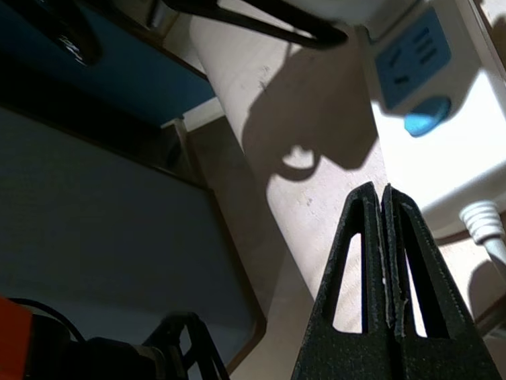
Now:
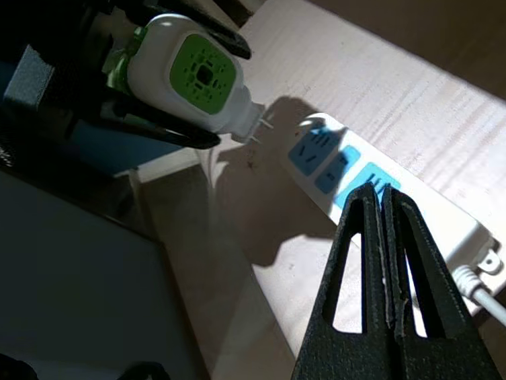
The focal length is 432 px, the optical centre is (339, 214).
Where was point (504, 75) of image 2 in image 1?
out of view
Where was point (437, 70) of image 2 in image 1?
out of view
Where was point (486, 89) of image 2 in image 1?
out of view
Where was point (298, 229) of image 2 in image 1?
[314, 154]
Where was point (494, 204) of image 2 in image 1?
out of view
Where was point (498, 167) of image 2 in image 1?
out of view
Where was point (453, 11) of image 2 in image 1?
out of view
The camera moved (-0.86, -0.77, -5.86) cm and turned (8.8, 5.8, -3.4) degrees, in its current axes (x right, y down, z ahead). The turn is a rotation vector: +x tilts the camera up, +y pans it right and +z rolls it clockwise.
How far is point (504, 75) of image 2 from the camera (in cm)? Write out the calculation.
Same point in image 1: out of view, so can't triangulate
Estimated depth ≈ 24.4 cm
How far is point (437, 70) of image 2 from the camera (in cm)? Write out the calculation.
Same point in image 1: out of view, so can't triangulate
Estimated depth ≈ 27.7 cm
